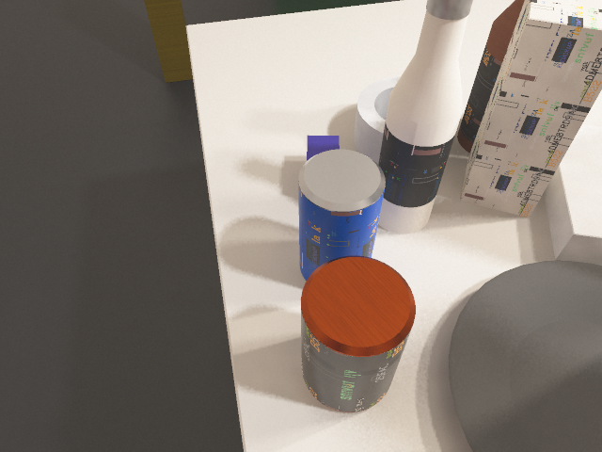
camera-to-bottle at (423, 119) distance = 37.0 centimetres
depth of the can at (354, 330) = 29.0 centimetres
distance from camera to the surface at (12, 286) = 115.6 centimetres
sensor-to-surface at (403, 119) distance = 37.8 centimetres
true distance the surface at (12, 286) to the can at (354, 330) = 113.7 centimetres
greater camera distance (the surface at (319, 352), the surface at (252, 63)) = the surface at (252, 63)
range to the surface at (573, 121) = 39.7 centimetres
